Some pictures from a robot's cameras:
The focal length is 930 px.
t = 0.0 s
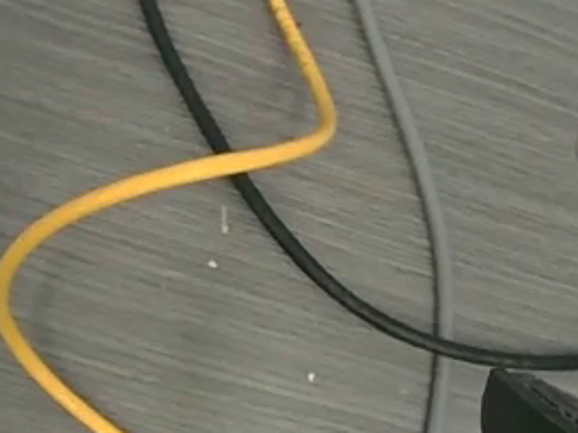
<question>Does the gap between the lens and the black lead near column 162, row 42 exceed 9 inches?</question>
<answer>yes</answer>
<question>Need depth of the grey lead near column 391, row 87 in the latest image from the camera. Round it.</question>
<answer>The grey lead near column 391, row 87 in the latest image sits 14 inches from the camera.</answer>
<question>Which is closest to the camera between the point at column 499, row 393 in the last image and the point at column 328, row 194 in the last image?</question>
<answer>Between the point at column 499, row 393 in the last image and the point at column 328, row 194 in the last image, the one closer to the camera is the point at column 499, row 393 in the last image.</answer>
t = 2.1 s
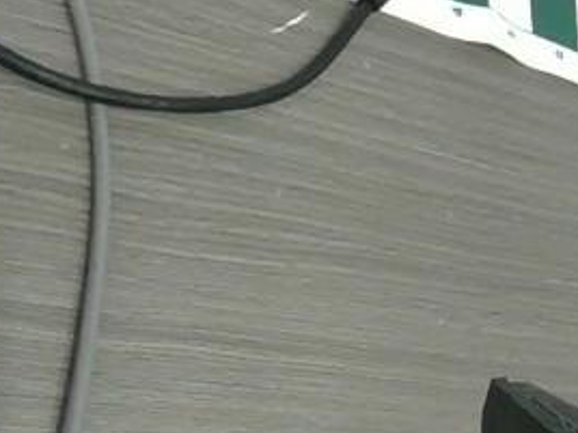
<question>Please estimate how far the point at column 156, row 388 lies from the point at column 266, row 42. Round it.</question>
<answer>The Euclidean distance from the point at column 156, row 388 to the point at column 266, row 42 measures 6 inches.</answer>
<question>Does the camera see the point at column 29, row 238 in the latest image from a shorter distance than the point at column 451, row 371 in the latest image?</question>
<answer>yes</answer>
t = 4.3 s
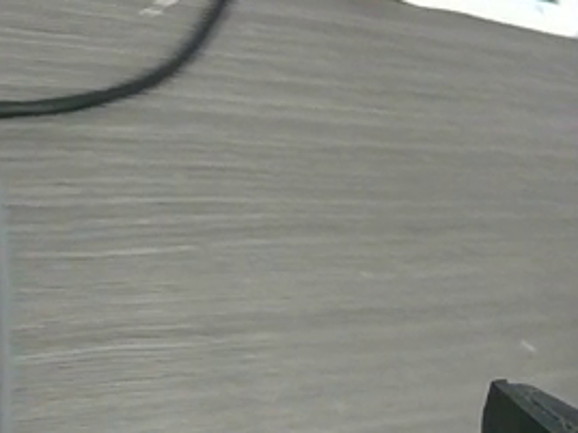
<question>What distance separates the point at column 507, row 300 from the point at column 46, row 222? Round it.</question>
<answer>The real-world distance between the point at column 507, row 300 and the point at column 46, row 222 is approximately 9 inches.</answer>
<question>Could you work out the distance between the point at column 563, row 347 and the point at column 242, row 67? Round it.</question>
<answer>The point at column 242, row 67 lies at a distance from the point at column 563, row 347 of about 8 inches.</answer>
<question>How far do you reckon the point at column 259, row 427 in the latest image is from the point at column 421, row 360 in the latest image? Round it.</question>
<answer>The real-world distance between the point at column 259, row 427 in the latest image and the point at column 421, row 360 in the latest image is approximately 4 inches.</answer>
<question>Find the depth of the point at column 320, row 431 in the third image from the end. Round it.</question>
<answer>The point at column 320, row 431 in the third image from the end appears at a camera distance of 13 inches.</answer>
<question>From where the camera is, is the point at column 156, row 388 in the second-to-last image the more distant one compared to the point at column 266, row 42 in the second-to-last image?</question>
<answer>no</answer>
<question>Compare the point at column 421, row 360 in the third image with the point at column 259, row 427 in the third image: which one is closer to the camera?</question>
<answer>In the comparison between the point at column 421, row 360 in the third image and the point at column 259, row 427 in the third image, the closer to the camera is the point at column 259, row 427 in the third image.</answer>
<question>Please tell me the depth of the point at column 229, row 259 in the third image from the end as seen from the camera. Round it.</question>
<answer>Relative to the camera, the point at column 229, row 259 in the third image from the end sits at a depth of 14 inches.</answer>
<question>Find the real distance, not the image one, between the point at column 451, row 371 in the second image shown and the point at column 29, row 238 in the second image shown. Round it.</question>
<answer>Measured in 3D, the distance from the point at column 451, row 371 in the second image shown to the point at column 29, row 238 in the second image shown is 8 inches.</answer>
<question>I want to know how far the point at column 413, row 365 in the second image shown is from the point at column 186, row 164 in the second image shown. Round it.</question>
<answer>distance from the point at column 413, row 365 in the second image shown to the point at column 186, row 164 in the second image shown is roughly 5 inches</answer>
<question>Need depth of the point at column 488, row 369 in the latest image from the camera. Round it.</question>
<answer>The z-distance from the camera to the point at column 488, row 369 in the latest image is 17 inches.</answer>
